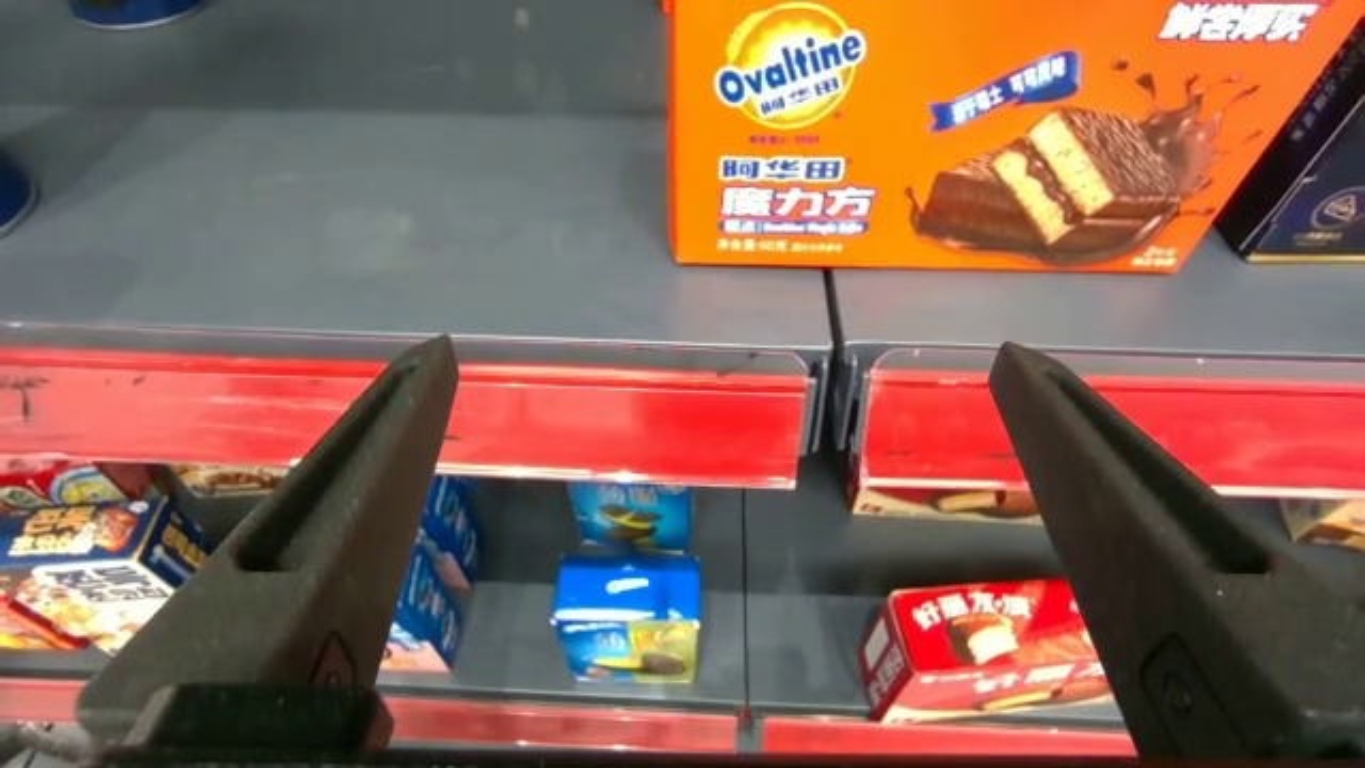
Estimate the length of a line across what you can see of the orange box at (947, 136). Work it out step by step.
True size: about 18.2 cm
Edges: (670, 136), (1270, 136)
Size in the image = 1270 - 670 = 600 px
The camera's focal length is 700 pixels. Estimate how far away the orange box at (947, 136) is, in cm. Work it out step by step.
Distance from the camera = focal length * true size / size in the image = 700 * 18.2 / 600 = 21.2 cm
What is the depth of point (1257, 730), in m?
0.067
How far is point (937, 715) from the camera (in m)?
0.528
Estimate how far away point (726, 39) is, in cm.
19.4
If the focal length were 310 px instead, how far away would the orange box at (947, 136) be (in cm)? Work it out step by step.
Distance from the camera = focal length * true size / size in the image = 310 * 18.2 / 600 = 9.4 cm
